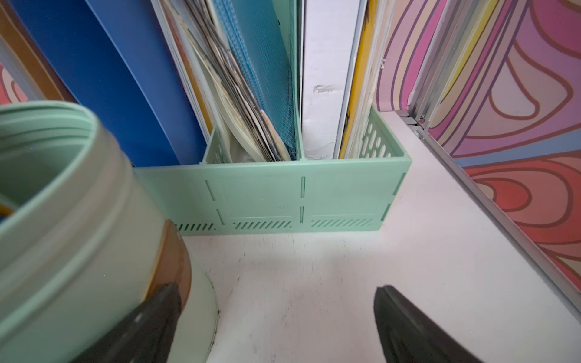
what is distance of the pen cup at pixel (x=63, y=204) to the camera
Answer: 6.1 cm
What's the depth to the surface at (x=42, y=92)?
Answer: 12.6 cm
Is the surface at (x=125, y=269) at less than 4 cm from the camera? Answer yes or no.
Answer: No
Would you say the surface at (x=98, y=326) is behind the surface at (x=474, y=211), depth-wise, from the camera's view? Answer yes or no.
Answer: No
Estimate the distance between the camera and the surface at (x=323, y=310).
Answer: 16.9 cm
